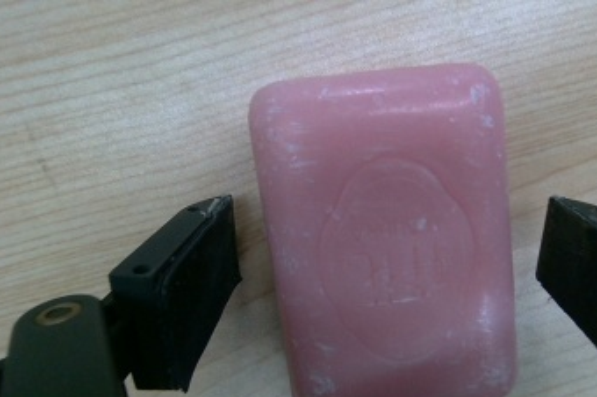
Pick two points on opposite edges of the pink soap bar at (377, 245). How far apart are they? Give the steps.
True span ≈ 5.0 cm
Edge pixels: (272, 257), (510, 232)
Span in the image = sqrt((510 - 272)^2 + (257 - 232)^2) = 239 px
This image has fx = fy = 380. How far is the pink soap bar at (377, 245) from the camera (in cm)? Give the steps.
Depth = focal length * true span / span in the image = 380 * 5.0 / 239 = 7.9 cm
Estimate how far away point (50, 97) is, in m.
0.096
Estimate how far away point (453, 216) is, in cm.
7.7
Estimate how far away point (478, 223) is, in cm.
7.8
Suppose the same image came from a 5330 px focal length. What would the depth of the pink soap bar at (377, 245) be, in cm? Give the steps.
Depth = focal length * true span / span in the image = 5330 * 5.0 / 239 = 111.5 cm
